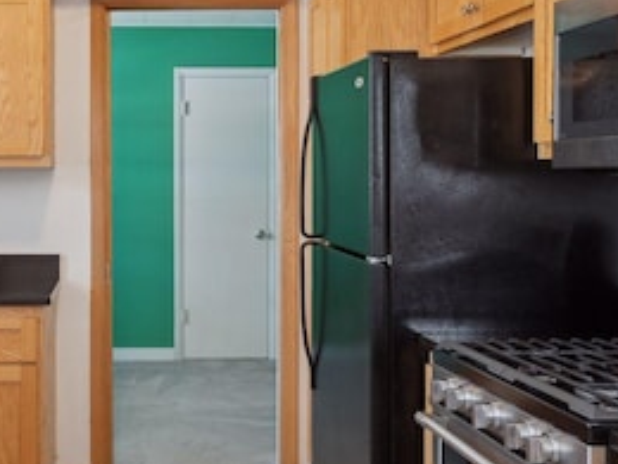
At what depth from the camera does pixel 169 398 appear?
17.3 ft

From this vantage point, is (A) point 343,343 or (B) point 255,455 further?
(B) point 255,455

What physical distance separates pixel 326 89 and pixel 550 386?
1366 mm

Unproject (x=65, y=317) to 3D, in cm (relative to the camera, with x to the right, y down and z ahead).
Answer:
(-103, 37, 370)

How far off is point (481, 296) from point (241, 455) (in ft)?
7.14

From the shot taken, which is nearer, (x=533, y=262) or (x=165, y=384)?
(x=533, y=262)

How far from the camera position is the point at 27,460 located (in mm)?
3079

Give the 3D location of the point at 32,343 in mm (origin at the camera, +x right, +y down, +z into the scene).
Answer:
(-977, 400, 3072)

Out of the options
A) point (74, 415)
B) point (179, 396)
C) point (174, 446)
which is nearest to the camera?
point (74, 415)

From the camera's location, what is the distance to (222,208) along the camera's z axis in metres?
6.13

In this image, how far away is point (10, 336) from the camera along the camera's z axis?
10.00ft

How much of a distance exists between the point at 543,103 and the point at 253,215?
3919 millimetres

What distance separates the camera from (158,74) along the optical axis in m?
6.00

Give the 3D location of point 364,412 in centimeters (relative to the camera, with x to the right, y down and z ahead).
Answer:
(14, 50, 257)

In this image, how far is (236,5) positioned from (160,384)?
272cm

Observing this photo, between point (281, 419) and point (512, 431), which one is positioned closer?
point (512, 431)

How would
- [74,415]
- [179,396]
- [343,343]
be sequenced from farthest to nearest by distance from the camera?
[179,396]
[74,415]
[343,343]

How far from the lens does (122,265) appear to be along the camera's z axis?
239 inches

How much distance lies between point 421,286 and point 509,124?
0.49 m

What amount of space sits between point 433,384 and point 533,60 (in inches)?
34.7

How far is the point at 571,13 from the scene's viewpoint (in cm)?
223

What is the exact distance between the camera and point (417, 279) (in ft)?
8.09

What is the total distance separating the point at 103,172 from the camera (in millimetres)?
3735
